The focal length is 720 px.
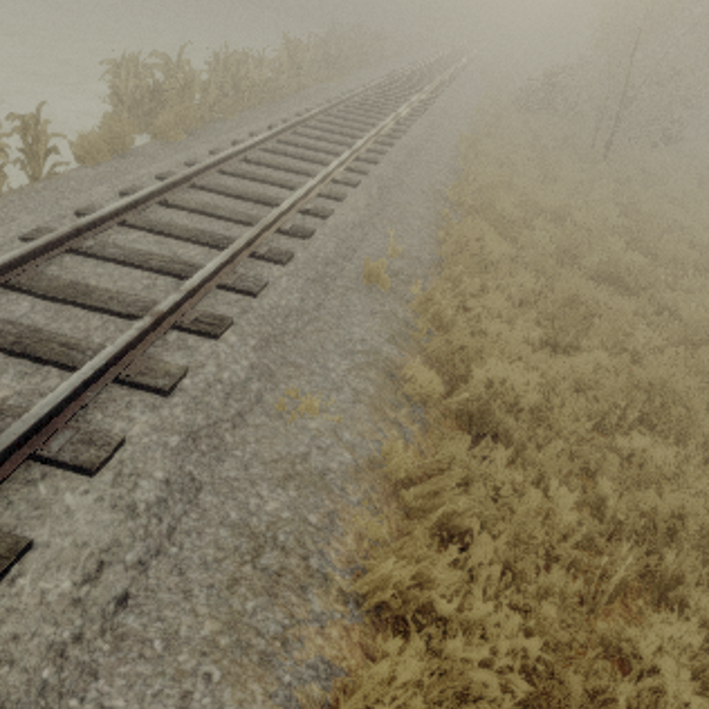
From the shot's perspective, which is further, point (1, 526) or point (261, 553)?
point (261, 553)

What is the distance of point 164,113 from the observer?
12.8m

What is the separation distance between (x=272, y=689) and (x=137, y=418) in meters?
2.14

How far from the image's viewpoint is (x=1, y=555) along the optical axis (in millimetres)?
3869

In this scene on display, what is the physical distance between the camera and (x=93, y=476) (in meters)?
4.54

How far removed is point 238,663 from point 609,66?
19.7 meters

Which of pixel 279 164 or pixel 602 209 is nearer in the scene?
pixel 279 164

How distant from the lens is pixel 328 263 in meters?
8.52

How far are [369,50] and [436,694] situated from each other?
32.5m

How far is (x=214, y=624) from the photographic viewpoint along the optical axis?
3.96m

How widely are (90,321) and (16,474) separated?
2011mm

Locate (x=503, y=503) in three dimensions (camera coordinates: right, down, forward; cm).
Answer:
(123, 118, 594)

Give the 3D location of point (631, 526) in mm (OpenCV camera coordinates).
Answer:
(2203, 1326, 5730)

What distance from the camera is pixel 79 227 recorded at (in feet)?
24.4

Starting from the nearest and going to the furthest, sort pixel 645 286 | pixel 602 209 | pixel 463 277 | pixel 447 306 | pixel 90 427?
pixel 90 427 → pixel 447 306 → pixel 463 277 → pixel 645 286 → pixel 602 209

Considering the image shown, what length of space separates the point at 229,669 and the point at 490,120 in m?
22.9

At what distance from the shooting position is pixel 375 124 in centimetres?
1677

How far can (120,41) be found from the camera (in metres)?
29.0

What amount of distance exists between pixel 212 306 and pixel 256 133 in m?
7.71

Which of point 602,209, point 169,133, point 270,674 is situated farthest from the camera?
point 602,209

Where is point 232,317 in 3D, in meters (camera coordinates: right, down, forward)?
(-1.09, -0.37, 6.59)

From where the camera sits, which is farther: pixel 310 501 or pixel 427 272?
pixel 427 272

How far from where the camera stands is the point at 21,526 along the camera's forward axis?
413 centimetres
